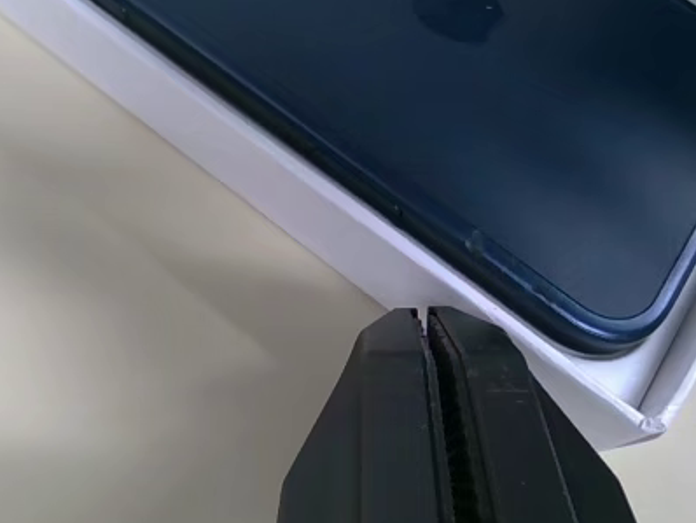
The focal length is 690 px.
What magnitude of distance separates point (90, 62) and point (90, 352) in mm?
50

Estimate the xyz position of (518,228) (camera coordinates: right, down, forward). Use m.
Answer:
(0.024, -0.005, 0.098)

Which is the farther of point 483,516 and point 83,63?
point 83,63

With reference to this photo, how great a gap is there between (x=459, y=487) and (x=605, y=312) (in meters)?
0.042

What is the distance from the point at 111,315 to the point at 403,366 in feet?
0.184

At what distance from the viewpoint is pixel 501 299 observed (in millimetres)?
97

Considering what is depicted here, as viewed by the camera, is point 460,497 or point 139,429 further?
point 139,429

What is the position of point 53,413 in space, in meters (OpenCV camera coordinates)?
(-0.044, 0.023, 0.103)

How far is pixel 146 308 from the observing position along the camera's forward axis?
0.113 metres

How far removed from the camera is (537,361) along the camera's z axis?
94mm

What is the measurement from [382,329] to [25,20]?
0.284ft

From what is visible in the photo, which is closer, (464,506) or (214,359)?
(464,506)

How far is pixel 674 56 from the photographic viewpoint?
12.1cm

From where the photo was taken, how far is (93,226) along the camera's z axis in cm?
11.8

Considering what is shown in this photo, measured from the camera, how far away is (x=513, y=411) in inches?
2.69

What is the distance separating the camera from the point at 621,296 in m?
0.096

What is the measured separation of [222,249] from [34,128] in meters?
0.041

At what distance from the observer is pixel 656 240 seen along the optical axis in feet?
0.334

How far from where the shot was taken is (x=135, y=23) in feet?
0.337

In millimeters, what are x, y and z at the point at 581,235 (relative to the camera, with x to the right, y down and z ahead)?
(34, -4, 100)

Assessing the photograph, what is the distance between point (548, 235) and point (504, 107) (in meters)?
0.023
